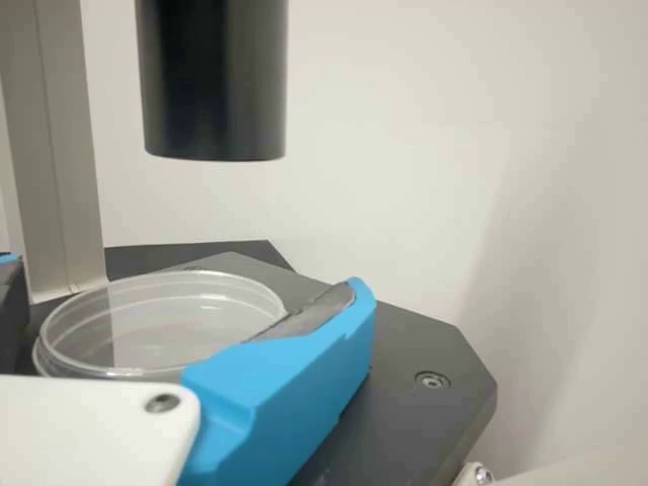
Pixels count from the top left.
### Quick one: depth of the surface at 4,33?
It's about 0.198 m away.

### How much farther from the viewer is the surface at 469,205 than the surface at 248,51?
The gap is 0.197 m.

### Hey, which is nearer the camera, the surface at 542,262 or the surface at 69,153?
The surface at 69,153 sits closer.

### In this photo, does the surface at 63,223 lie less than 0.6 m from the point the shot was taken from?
yes

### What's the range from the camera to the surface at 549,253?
Roughly 0.274 m.

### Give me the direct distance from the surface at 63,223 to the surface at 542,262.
The distance is about 0.280 m.

